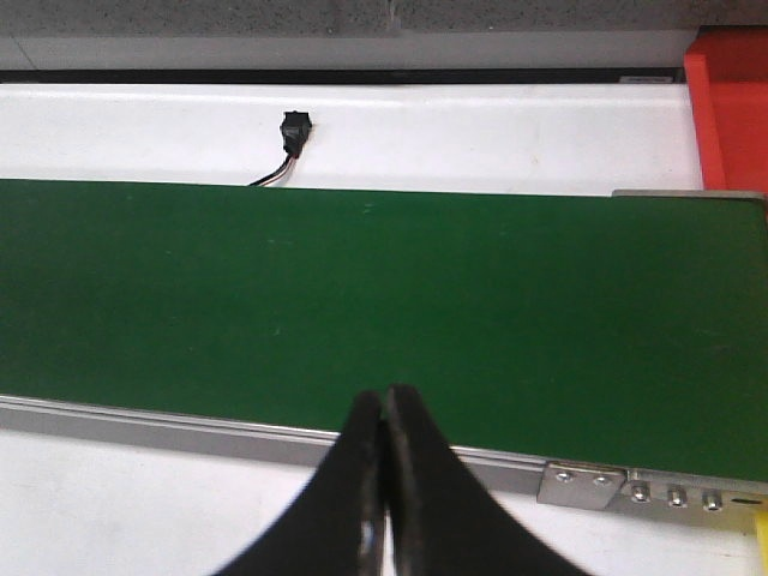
Q: What's the sideways correction so the jaws line up with the small black connector @ (294, 127)?
(A) left 0.08 m
(B) right 0.08 m
A: A
Q: lateral delta fingertips to the red tray @ (732, 108)
(A) left 0.25 m
(B) right 0.25 m
A: B
Q: Along the approach direction, how far is the small black connector @ (294, 127) past the fingertips?
(A) 0.39 m
(B) 0.65 m
(C) 1.07 m
(D) 0.24 m
A: A
